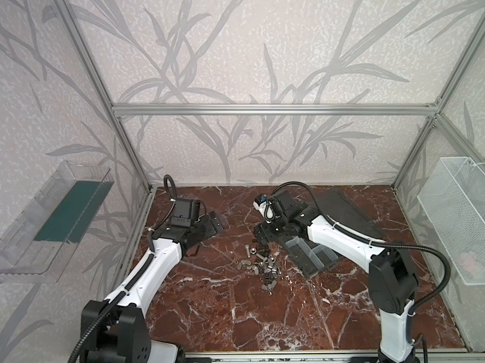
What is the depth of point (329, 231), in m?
0.607
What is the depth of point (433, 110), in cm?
96.5
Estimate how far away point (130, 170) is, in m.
1.143
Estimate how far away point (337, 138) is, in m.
1.099
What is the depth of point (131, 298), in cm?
44.7
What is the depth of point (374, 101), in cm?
97.2
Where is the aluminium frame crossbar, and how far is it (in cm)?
(132, 108), 96.2 cm
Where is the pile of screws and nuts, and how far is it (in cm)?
(261, 262), 96.9 cm
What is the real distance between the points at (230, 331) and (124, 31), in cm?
97.6
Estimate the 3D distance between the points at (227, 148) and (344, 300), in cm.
75.3
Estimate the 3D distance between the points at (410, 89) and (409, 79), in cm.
4.0
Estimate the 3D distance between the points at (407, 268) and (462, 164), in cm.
52.5
